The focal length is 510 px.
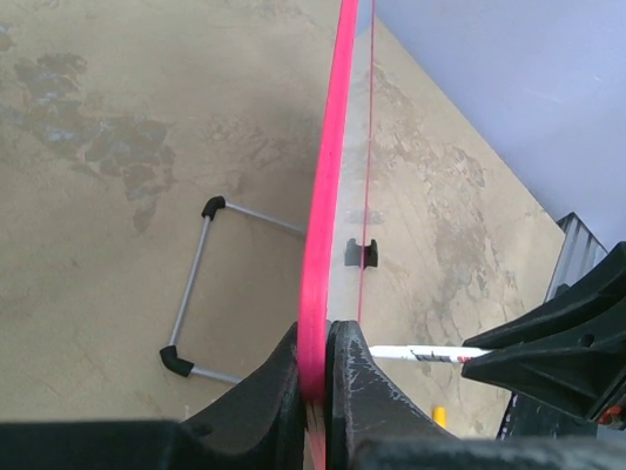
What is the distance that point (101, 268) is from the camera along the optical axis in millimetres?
363

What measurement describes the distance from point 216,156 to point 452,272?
301mm

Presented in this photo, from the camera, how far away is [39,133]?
38.9 cm

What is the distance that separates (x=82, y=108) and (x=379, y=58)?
0.46m

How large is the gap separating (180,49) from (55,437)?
1.738ft

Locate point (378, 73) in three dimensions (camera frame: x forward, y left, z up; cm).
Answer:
(71.6, -9.5, 22.9)

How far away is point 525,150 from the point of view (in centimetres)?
82.5

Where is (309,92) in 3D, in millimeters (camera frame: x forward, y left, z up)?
(602, 3, 168)

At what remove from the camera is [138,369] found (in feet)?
1.12

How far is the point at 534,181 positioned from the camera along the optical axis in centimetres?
84.0

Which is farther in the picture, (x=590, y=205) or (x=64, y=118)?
(x=590, y=205)

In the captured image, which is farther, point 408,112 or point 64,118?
point 408,112

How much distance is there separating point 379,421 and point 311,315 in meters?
0.04

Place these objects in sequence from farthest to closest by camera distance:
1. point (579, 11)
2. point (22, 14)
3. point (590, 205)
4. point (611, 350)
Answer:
point (590, 205)
point (579, 11)
point (22, 14)
point (611, 350)

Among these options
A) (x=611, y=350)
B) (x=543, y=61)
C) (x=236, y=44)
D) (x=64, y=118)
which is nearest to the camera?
(x=611, y=350)

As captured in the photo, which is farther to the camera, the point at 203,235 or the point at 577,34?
the point at 577,34

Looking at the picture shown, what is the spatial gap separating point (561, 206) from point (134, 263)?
725 millimetres

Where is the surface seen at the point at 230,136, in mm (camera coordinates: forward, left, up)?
(494, 78, 94)

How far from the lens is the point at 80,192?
0.38m

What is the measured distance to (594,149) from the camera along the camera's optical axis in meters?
0.76

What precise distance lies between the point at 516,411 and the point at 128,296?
0.41 m

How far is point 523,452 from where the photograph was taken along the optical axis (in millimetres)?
33

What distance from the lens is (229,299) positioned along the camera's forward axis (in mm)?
405
